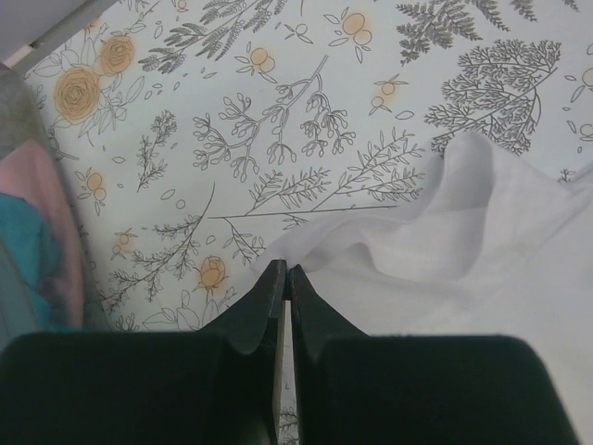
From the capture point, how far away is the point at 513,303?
6.92 inches

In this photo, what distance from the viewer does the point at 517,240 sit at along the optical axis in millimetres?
170

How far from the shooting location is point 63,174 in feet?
0.832

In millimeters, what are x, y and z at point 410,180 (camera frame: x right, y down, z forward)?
(65, -24, 192)

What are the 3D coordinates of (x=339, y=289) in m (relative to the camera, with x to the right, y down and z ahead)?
(0.027, 0.034, 0.197)

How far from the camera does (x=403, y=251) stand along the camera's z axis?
179mm

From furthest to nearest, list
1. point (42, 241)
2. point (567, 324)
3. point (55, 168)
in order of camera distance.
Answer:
point (55, 168), point (42, 241), point (567, 324)

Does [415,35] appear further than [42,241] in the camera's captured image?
No

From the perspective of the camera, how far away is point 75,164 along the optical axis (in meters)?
0.251

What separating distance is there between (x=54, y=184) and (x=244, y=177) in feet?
0.416

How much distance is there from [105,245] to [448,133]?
0.730ft

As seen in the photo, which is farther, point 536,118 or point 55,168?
point 55,168

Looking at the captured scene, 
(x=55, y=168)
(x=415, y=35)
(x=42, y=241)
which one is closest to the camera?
(x=415, y=35)

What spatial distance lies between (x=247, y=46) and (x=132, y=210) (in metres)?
0.127

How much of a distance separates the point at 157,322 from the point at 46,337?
0.213m

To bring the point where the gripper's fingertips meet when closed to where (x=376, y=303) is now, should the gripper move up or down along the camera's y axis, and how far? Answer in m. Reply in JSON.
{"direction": "down", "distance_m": 0.023}

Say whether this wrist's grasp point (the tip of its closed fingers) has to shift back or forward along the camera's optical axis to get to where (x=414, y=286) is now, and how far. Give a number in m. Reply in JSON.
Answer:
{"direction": "forward", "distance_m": 0.035}

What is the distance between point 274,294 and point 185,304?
0.454 feet

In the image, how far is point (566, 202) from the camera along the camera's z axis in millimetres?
167

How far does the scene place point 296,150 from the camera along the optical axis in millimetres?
210

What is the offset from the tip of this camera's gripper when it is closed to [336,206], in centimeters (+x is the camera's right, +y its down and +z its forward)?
(2.8, -2.9, 5.3)

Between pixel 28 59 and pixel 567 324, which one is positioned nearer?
pixel 567 324

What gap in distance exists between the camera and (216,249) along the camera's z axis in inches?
8.71

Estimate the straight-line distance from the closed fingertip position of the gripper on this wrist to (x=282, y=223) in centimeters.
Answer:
6.4

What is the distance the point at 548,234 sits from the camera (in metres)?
0.171

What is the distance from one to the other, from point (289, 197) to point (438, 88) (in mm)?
98

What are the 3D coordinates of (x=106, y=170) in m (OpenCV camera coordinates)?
(-0.124, -0.038, 0.244)
